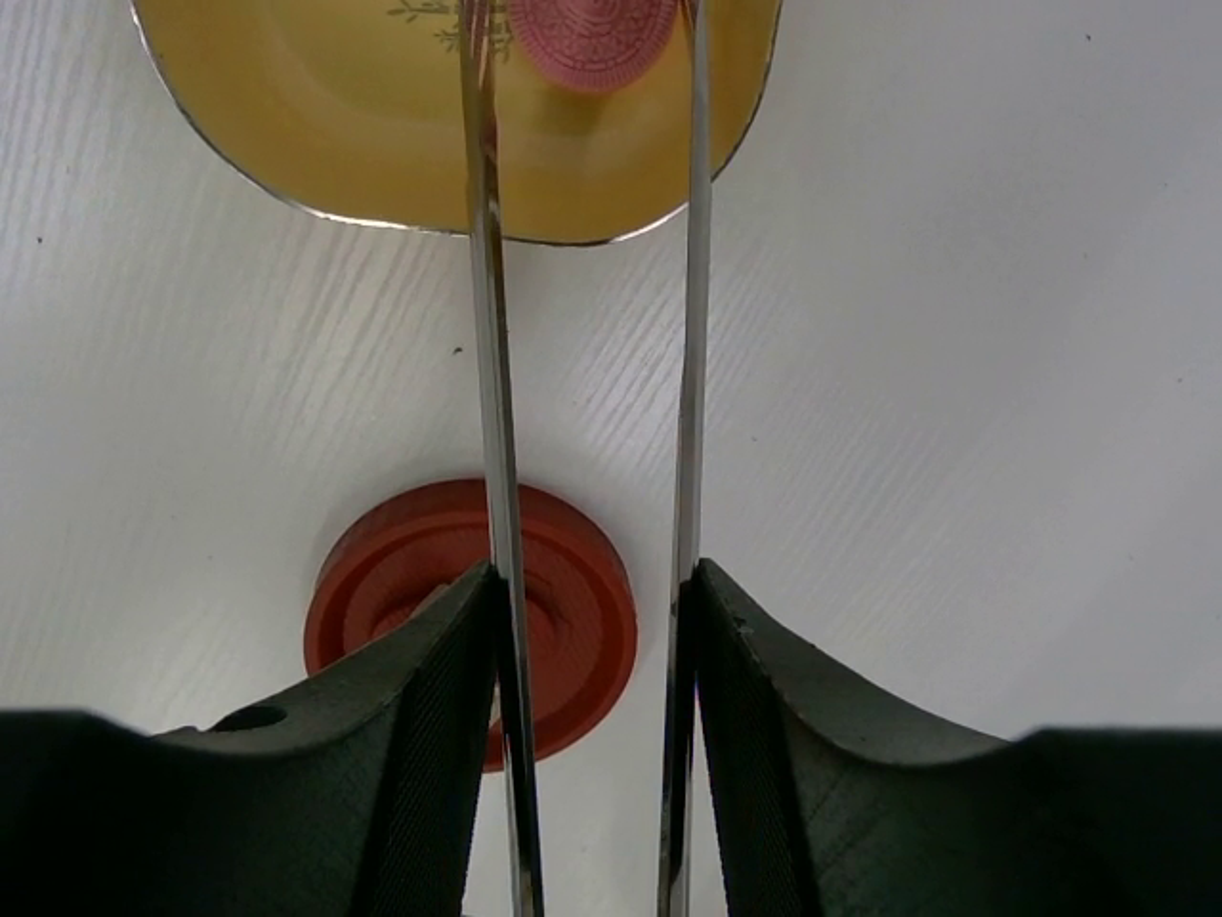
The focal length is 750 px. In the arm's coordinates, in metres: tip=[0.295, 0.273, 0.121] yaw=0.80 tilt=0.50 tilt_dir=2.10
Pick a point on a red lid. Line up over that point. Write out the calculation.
Red lid: at (592, 46)
Where the gripper would land: (547, 404)
Error right in the image ≈ 0.011 m
Error up in the image ≈ 0.102 m
Image right, in the arm's axes = (cos(yaw), sin(yaw)) = (cos(0.80), sin(0.80)) = (0.697, 0.717)
Image up, in the arm's axes = (-sin(yaw), cos(yaw)) = (-0.717, 0.697)
Move = error right × image right + error up × image up = 0.011 × (0.697, 0.717) + 0.102 × (-0.717, 0.697) = (-0.065, 0.079) m
Goal = tip + move = (0.295, 0.273) + (-0.065, 0.079) = (0.230, 0.352) m
Distance to move = √((-0.065)² + 0.079²) = 0.102 m
Lined up already (within 0.02 m)? 0.102 ≥ 0.02, so no
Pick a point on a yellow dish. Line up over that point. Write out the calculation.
Yellow dish: at (329, 100)
Where the gripper would land: (547, 404)
Error right in the image ≈ -0.057 m
Error up in the image ≈ 0.089 m
Image right, in the arm's axes = (cos(yaw), sin(yaw)) = (cos(0.80), sin(0.80)) = (0.697, 0.717)
Image up, in the arm's axes = (-sin(yaw), cos(yaw)) = (-0.717, 0.697)
Move = error right × image right + error up × image up = -0.057 × (0.697, 0.717) + 0.089 × (-0.717, 0.697) = (-0.104, 0.021) m
Goal = tip + move = (0.295, 0.273) + (-0.104, 0.021) = (0.191, 0.294) m
Distance to move = √((-0.104)² + 0.021²) = 0.106 m
Lined up already (within 0.02 m)? 0.106 ≥ 0.02, so no
